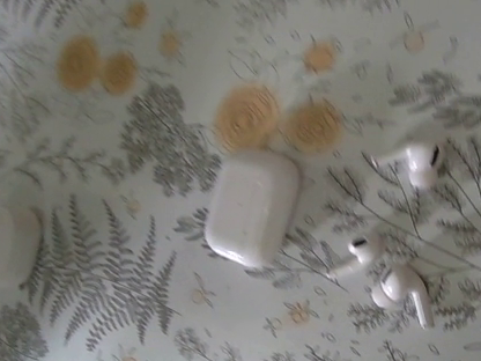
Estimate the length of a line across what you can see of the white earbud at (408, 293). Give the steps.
True size ≈ 2.5 cm
Opposite edges: (380, 280), (430, 304)
Size in pixels = sqrt((430 - 380)^2 + (304 - 280)^2) = 55 px
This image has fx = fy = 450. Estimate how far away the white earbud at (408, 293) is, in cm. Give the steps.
Distance = focal length * true size / size in pixels = 450 * 2.5 / 55 = 20.5 cm
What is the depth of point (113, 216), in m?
0.293
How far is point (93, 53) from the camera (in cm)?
30.9
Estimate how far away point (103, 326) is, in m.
0.292
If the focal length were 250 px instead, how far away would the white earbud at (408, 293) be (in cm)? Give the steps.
Distance = focal length * true size / size in pixels = 250 * 2.5 / 55 = 11.4 cm
